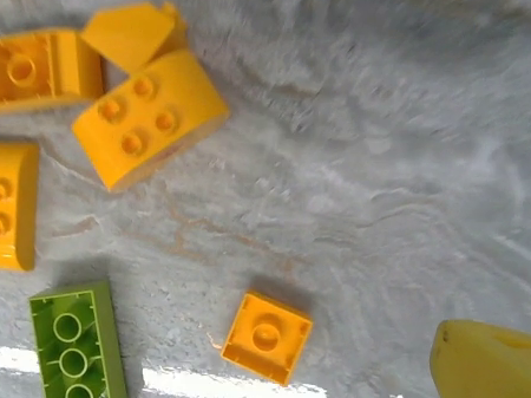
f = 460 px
Q: Width of the smaller orange brick at [268, 333] please. In centimetres, please. Return JSON.
A: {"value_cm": 3.1}
Q: depth from camera for the smaller orange brick at [268, 333]
In centimetres, please. Return JSON.
A: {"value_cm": 20.5}
